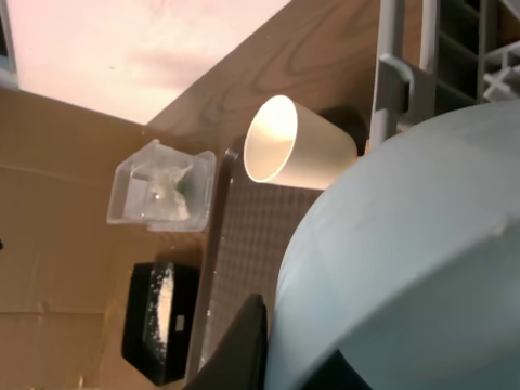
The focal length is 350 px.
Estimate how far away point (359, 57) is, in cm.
35.3
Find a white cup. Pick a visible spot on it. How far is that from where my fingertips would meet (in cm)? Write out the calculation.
Where the fingertips would meet: pixel (268, 322), depth ~ 9.5 cm
White cup: pixel (300, 151), depth ~ 27.3 cm
Ahead = object depth - fingertip depth = 27.3 - 9.5 = 17.8 cm
Right of the fingertips ~ 2.4 cm
Down from the fingertips ~ -6.8 cm
Distance = sqrt(ahead**2 + right**2 + down**2) = sqrt(17.8**2 + 2.4**2 + (-6.8)**2) = 19.2 cm
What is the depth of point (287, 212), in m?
0.398
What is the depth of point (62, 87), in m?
0.928
